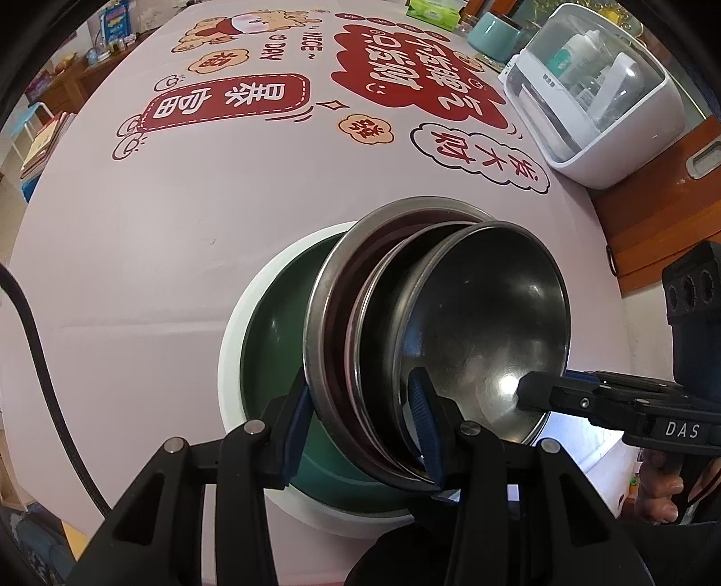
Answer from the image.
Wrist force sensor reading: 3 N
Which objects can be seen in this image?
The image shows metal bowls, a green bowl with a white rim, a white container with a clear cover, a teal cup, a printed table covering and black gripper jaws.
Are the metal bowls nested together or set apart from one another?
The metal bowls are nested together.
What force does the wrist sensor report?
The wrist sensor reports a force of 3 N.
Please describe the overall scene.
A pale pink table covering printed with red Chinese characters and cartoon designs fills most of the view. Several metal bowls are nested together over a green bowl with a white rim, with black gripper jaws close to them. A white container with a clear cover stands near the edge of the table.
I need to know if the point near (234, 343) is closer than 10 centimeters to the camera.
No.
